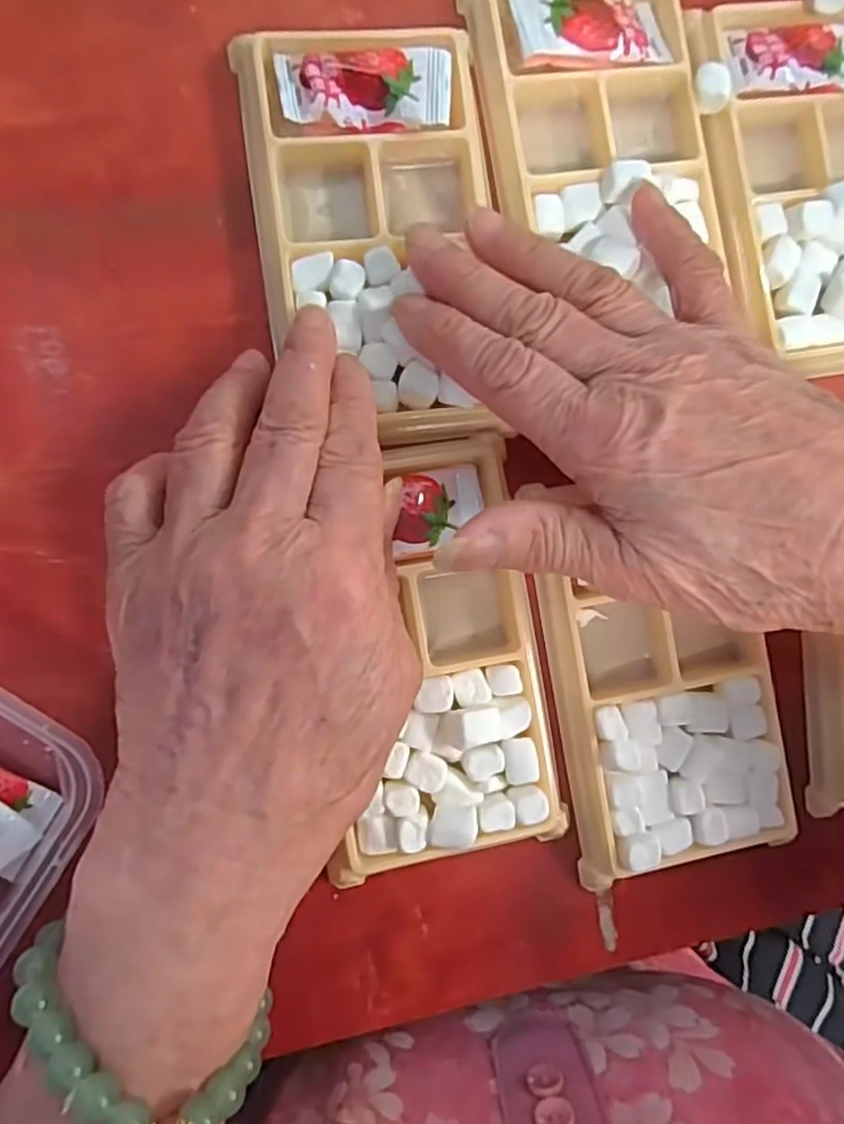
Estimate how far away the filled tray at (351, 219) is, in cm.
22.8
